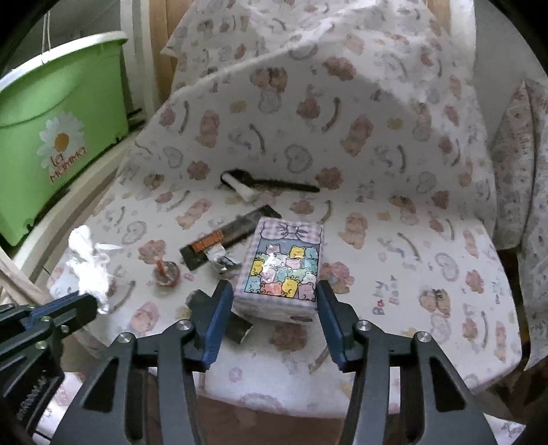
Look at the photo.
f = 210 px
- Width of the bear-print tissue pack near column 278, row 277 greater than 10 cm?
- No.
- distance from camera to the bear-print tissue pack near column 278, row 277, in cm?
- 12.9 cm.
